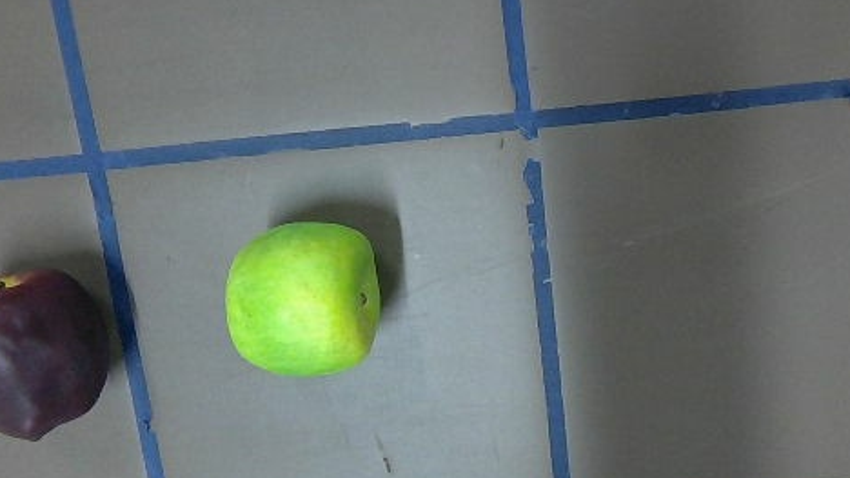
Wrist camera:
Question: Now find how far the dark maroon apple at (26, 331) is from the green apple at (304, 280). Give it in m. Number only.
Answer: 0.148

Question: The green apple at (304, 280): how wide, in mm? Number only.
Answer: 74

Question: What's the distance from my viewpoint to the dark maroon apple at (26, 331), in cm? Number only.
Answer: 42.3

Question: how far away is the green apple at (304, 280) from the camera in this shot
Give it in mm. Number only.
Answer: 405

